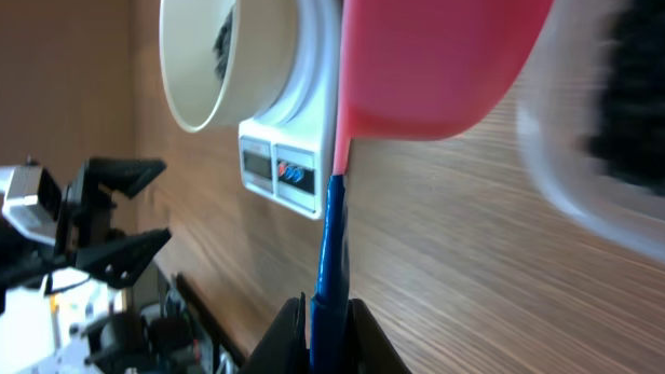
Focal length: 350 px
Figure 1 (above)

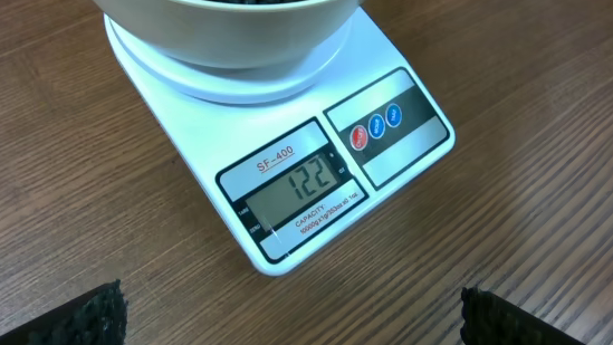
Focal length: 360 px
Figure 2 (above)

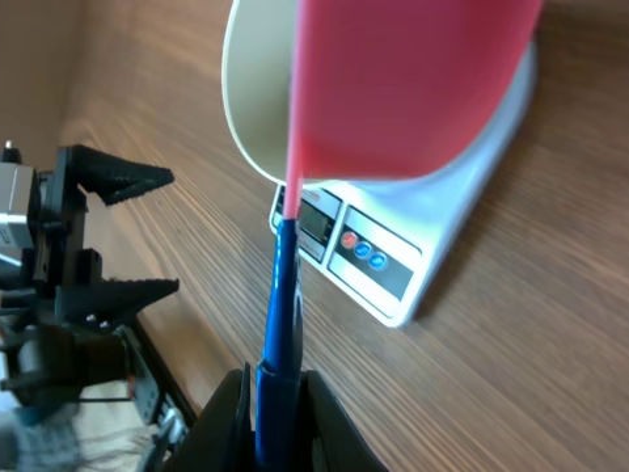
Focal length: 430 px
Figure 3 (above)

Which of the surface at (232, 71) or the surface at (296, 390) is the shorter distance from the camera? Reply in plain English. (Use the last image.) That's the surface at (296, 390).
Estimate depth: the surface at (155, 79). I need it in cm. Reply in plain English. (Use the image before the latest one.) It's 19.7 centimeters away.
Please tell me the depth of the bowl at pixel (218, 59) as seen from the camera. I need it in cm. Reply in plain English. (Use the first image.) The depth is 35.0 centimeters.
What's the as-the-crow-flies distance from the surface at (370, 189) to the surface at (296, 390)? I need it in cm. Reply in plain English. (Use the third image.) ~23.2 centimeters
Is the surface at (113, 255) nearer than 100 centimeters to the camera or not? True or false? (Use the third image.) true
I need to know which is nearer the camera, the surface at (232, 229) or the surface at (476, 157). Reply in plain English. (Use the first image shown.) The surface at (476, 157), it seems.
